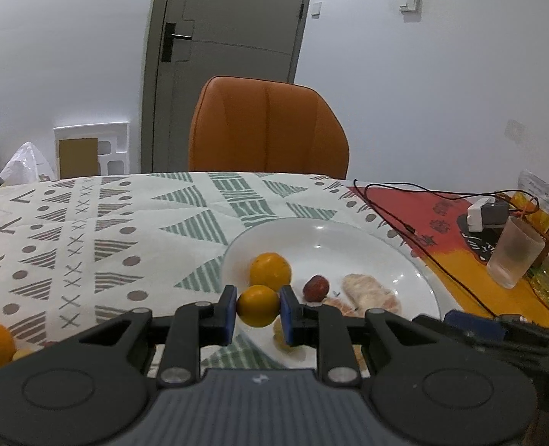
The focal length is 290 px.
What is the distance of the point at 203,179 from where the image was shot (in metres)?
0.450

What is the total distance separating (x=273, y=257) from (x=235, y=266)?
0.114ft

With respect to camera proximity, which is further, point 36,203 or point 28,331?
point 36,203

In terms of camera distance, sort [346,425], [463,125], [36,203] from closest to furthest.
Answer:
[346,425], [36,203], [463,125]

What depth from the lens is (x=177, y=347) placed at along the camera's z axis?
0.231ft

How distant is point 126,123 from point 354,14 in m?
1.321

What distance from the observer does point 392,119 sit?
996mm

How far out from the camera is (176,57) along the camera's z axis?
50.84 inches

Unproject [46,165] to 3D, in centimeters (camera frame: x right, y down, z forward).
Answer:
(-122.6, -31.8, 115.0)

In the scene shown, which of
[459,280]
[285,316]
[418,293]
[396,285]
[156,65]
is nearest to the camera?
[285,316]

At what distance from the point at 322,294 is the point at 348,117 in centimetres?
117.4

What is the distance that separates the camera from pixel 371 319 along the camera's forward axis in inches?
3.62

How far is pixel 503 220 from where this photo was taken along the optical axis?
0.472 meters

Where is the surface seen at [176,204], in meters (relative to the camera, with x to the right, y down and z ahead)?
(-0.131, -0.025, 0.363)

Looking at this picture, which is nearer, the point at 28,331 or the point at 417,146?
the point at 28,331

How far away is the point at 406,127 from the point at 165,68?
4.063 feet

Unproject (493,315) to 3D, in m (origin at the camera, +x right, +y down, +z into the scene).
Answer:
(0.302, 0.124, 0.288)

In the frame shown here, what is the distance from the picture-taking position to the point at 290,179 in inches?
20.41

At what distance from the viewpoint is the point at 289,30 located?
1430 millimetres

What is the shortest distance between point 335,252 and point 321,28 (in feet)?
4.894

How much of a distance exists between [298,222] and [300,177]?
23.5 centimetres

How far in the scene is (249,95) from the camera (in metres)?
0.698

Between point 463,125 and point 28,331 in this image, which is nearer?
point 28,331
